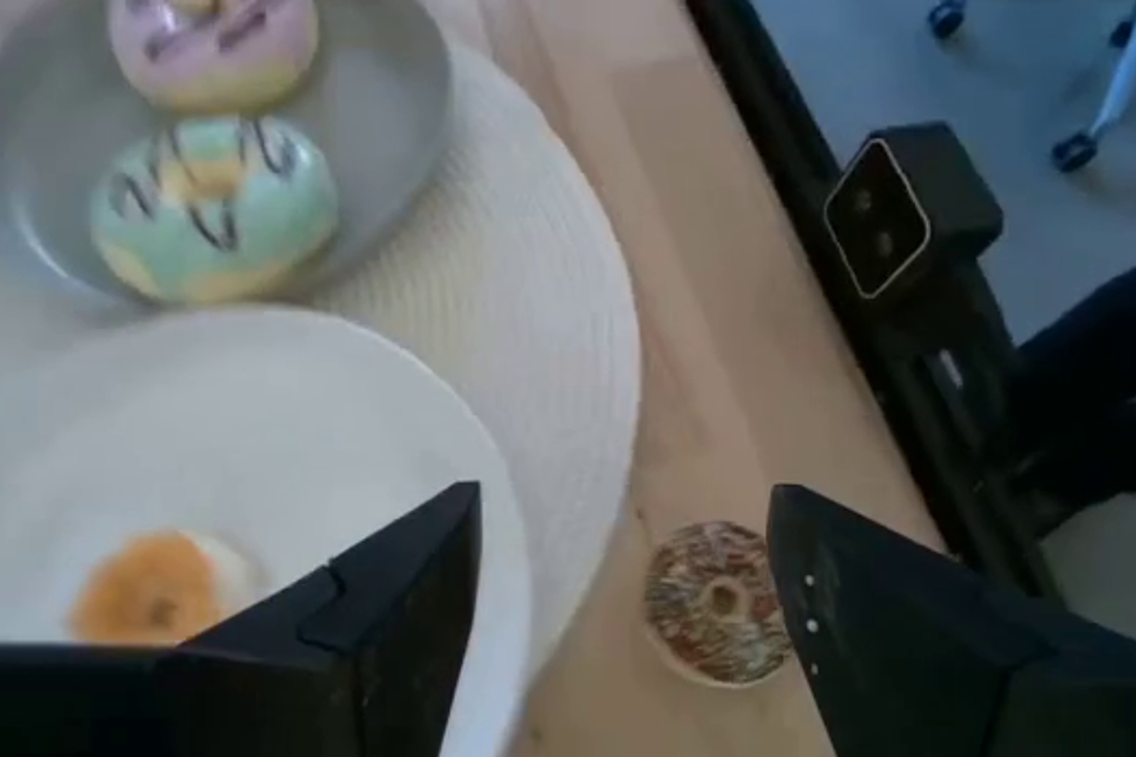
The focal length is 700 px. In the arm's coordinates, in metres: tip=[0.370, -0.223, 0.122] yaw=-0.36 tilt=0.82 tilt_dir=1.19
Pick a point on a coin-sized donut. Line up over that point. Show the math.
Coin-sized donut: at (725, 602)
Going straight down, the gripper lands at: (574, 634)
Offset right in the picture ~ 0.048 m
Offset up in the picture ~ 0.008 m
Picture right, in the arm's axes = (cos(yaw), sin(yaw)) = (cos(-0.36), sin(-0.36)) = (0.936, -0.352)
Picture up, in the arm's axes = (-sin(yaw), cos(yaw)) = (0.352, 0.936)
Move = offset right * picture right + offset up * picture up = 0.048 * (0.936, -0.352) + 0.008 * (0.352, 0.936) = (0.048, -0.009) m
New position = tip + move = (0.370, -0.223) + (0.048, -0.009) = (0.418, -0.232) m
Distance to move = sqrt(0.048**2 + (-0.009)**2) = 0.049 m
Lined up to begin with (within 0.02 m)? 0.049 >= 0.02, so no
